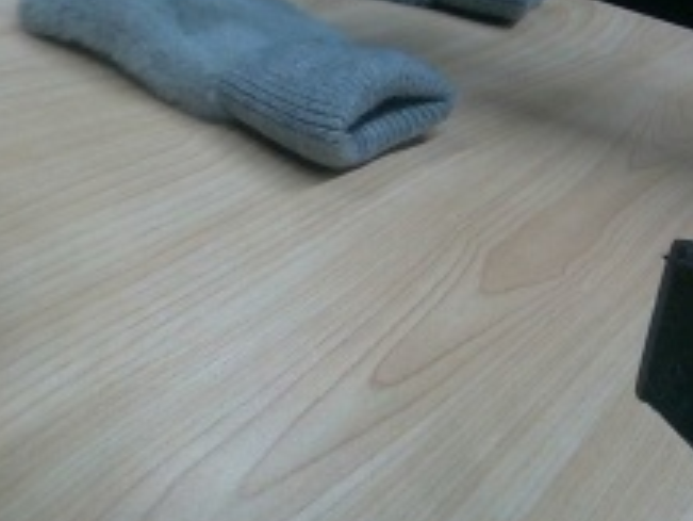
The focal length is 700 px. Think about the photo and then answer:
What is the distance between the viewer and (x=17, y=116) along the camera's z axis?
0.878ft

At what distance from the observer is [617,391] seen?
208 millimetres

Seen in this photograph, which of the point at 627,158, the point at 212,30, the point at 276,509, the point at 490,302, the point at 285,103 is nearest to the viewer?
the point at 276,509

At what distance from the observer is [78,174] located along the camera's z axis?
9.56 inches

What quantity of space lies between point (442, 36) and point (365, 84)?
0.591ft

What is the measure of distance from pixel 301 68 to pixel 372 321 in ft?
0.38

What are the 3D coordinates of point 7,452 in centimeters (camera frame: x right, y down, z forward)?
(-7.8, 4.4, 15.1)

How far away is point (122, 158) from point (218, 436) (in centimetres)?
13.4

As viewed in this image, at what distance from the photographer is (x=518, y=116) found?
0.35 meters

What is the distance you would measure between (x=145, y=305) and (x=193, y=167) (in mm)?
80

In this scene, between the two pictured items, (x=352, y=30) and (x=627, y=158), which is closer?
(x=627, y=158)

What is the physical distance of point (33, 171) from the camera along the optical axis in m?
0.24

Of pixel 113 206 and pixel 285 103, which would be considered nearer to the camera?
pixel 113 206

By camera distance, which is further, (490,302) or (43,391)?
(490,302)

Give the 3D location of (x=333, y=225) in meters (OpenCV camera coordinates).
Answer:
(-0.005, -0.012, 0.247)

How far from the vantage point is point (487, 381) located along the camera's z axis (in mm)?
201

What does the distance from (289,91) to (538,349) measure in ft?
0.43

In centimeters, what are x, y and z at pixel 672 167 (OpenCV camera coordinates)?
(14.1, -4.1, 33.0)

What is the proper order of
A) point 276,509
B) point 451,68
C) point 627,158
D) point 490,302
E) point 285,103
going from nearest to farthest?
point 276,509 → point 490,302 → point 285,103 → point 627,158 → point 451,68

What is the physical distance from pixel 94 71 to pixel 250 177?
113mm

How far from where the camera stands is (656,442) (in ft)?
0.64

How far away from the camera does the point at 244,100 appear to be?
0.28 metres

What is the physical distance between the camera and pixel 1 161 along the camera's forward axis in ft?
0.79
